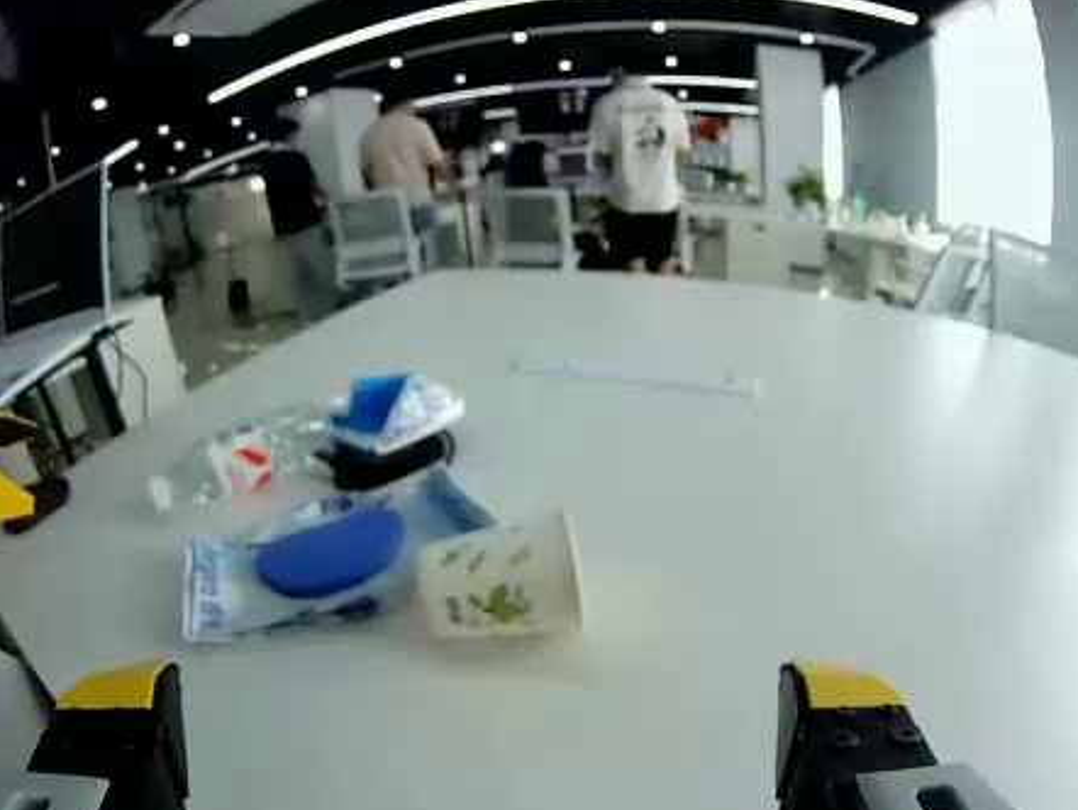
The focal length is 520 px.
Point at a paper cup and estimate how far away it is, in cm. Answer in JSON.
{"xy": [506, 579], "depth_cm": 24.7}
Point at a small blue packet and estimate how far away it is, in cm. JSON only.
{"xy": [230, 603], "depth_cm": 30.1}
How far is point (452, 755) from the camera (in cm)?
21.2
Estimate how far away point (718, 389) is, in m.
0.529
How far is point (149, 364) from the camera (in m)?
1.791
